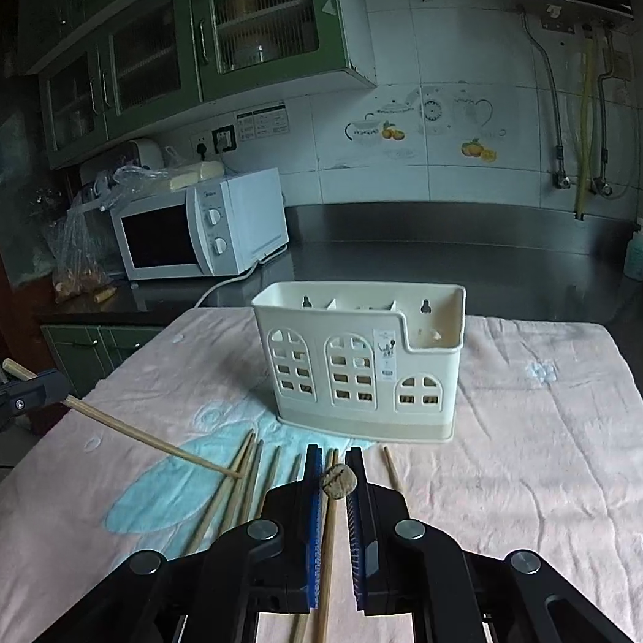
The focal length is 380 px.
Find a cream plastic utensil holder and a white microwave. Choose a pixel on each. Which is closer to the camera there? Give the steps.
Cream plastic utensil holder: pixel (361, 359), depth: about 33.0 cm
White microwave: pixel (219, 227), depth: about 83.4 cm
Comparison: 33.0 < 83.4
Closer: cream plastic utensil holder
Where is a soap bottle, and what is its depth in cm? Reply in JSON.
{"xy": [637, 251], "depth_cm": 68.2}
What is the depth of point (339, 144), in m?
0.97
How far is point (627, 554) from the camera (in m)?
0.21
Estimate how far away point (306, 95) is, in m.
0.91
